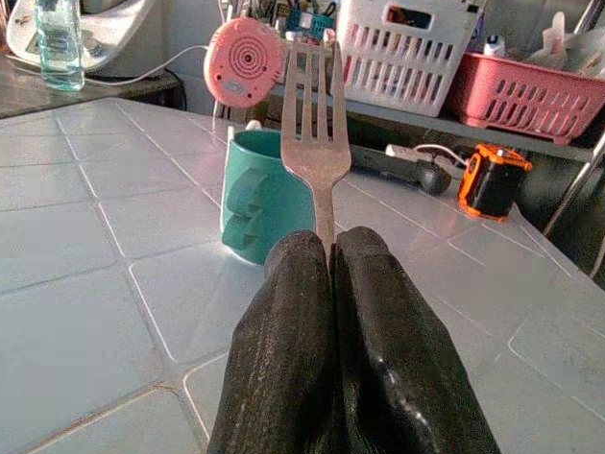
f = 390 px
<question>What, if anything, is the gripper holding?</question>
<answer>The gripper is holding a metal fork by its handle between its two dark fingers.</answer>
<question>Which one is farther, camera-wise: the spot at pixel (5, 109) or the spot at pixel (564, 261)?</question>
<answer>The spot at pixel (5, 109).</answer>
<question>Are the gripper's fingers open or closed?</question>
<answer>Closed</answer>
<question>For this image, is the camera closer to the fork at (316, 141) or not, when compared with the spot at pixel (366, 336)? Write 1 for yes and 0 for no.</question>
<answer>0</answer>
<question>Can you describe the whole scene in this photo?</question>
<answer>A gripper with two dark fingers is holding a fork above a pale tiled surface, with a teal mug just behind it. Further back are a round pink device, a small orange and black object, and a shelf holding a white basket and a pinkish-red basket. A clear bottle stands at the upper left.</answer>
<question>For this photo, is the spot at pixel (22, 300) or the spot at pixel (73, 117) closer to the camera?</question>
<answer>The spot at pixel (22, 300).</answer>
